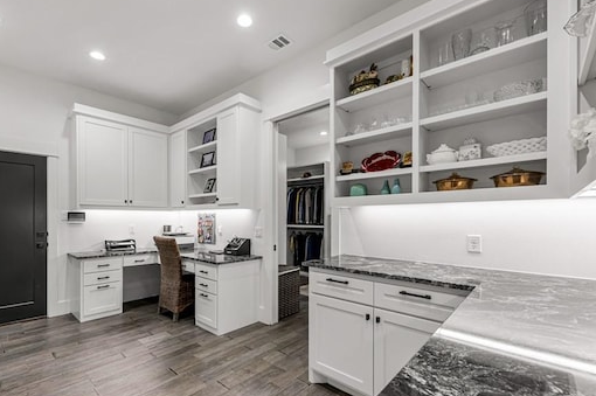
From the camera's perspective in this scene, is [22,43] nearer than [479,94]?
No

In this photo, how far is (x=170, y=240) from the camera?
3458 mm

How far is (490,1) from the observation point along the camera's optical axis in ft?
6.70

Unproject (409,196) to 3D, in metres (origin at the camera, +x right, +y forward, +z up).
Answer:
(0.78, 2.23, 0.00)

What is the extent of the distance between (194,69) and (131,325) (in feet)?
10.6

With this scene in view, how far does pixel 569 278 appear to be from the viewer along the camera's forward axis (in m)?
1.89

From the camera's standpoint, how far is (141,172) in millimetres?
4292

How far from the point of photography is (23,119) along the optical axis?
11.3 ft

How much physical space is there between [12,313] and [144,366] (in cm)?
228

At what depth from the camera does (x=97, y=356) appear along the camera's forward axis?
2.54m

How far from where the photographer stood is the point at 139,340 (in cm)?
293

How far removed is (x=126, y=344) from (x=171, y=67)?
321cm

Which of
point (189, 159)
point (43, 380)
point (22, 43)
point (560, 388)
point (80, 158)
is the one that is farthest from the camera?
point (189, 159)

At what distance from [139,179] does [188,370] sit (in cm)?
296

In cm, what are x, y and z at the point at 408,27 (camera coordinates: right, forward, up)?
(76, 228, 121)

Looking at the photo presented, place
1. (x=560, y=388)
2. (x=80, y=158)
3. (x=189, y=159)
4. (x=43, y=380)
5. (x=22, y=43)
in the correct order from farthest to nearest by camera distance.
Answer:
1. (x=189, y=159)
2. (x=80, y=158)
3. (x=22, y=43)
4. (x=43, y=380)
5. (x=560, y=388)

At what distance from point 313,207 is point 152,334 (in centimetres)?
332

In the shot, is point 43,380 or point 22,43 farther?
point 22,43

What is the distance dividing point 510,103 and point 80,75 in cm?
454

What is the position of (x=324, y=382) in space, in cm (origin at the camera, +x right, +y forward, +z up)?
(19, 227, -144)

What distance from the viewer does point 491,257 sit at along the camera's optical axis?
2.15 meters

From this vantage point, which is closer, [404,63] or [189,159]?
[404,63]

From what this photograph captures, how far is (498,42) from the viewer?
2121 mm
